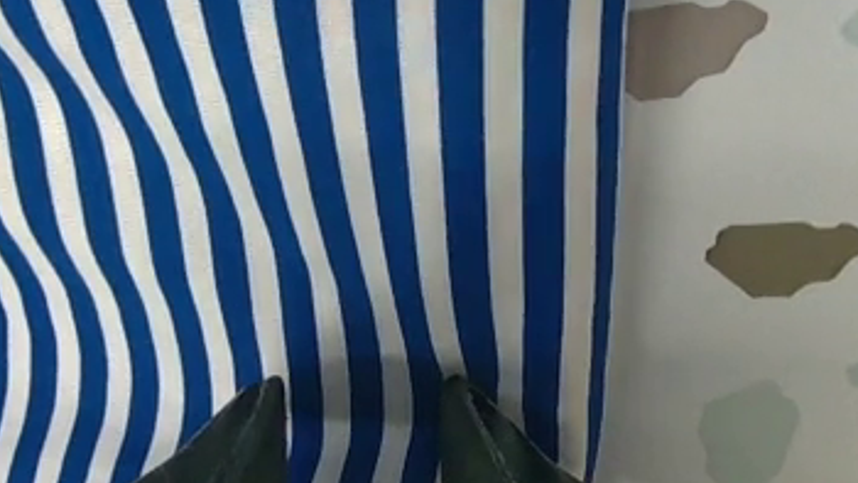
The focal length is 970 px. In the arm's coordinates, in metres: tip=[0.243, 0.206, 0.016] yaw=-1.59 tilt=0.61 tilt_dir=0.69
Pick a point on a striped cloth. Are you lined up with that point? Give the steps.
Striped cloth: at (82, 60)
Spot straight below the gripper: (364, 401)
Error right in the image ~ -0.043 m
Error up in the image ~ 0.051 m
Image right, in the arm's axes = (cos(yaw), sin(yaw)) = (cos(-1.59), sin(-1.59)) = (-0.019, -1.000)
Image up, in the arm's axes = (-sin(yaw), cos(yaw)) = (1.000, -0.019)
Move = error right * image right + error up * image up = -0.043 * (-0.019, -1.000) + 0.051 * (1.000, -0.019) = (0.052, 0.042) m
Goal = tip + move = (0.243, 0.206) + (0.052, 0.042) = (0.295, 0.248) m
Distance to move = sqrt(0.052**2 + 0.042**2) = 0.067 m
Lined up (within 0.02 m)? 0.067 >= 0.02, so no
